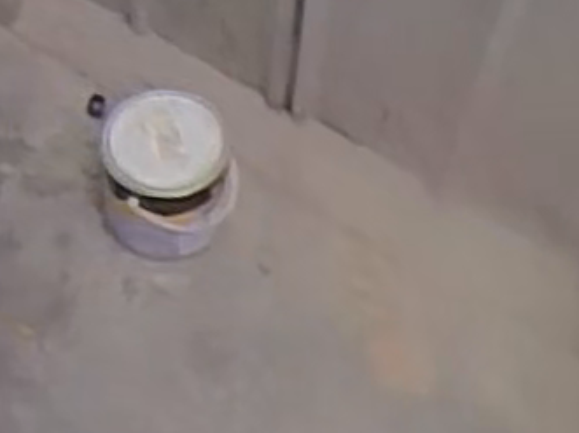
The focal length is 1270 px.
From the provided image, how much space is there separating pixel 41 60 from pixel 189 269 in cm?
45.7

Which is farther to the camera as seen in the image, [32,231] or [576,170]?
[32,231]

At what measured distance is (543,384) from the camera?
1.583m

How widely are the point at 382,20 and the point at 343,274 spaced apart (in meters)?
0.345

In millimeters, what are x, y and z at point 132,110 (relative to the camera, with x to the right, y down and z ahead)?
(-201, -135, 1610)

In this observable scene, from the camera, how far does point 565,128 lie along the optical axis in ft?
4.941

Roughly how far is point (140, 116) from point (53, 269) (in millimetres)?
242

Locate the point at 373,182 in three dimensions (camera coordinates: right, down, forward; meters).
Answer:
(0.115, -0.047, 1.749)

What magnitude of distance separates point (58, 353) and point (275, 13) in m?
0.530

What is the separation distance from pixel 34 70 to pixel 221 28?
1.074 ft

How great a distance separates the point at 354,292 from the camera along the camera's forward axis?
5.509 feet

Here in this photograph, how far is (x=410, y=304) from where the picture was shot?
5.456 ft

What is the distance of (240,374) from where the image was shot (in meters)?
1.626

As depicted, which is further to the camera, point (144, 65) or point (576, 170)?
point (144, 65)

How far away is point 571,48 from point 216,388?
0.606 m

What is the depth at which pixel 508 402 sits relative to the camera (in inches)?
62.31

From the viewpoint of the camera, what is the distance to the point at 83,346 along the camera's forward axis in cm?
161.4

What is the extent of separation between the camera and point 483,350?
1621mm

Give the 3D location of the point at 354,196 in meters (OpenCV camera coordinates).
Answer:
(0.089, -0.028, 1.749)

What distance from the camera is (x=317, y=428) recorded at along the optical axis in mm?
1591
